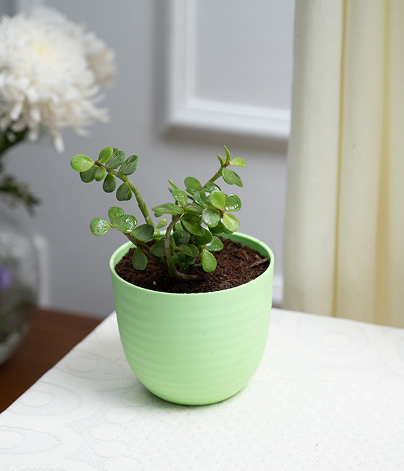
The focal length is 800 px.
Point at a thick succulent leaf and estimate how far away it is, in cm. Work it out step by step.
Position in the image: (167, 209)
Edges: (151, 209), (182, 209)
Apparent span = 182 - 151 = 31 px
Actual span ~ 2.0 cm
Depth = focal length * actual span / apparent span = 800 * 2.0 / 31 = 51.6 cm
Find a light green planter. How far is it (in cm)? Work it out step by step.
Position in the image: (195, 334)
Edges: (122, 344), (268, 324)
Apparent span = sqrt((268 - 122)**2 + (344 - 324)**2) = 147 px
Actual span ~ 10.1 cm
Depth = focal length * actual span / apparent span = 800 * 10.1 / 147 = 55.0 cm
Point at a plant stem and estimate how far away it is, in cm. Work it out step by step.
Position in the image: (134, 191)
Edges: (96, 160), (155, 229)
Apparent span = sqrt((155 - 96)**2 + (229 - 160)**2) = 91 px
Actual span ~ 6.2 cm
Depth = focal length * actual span / apparent span = 800 * 6.2 / 91 = 54.5 cm
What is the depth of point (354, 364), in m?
0.62
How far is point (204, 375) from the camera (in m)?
0.55
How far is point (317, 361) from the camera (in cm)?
63.1
